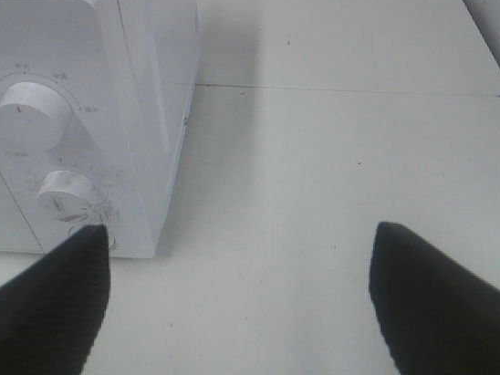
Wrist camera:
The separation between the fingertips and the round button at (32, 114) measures 7 in.
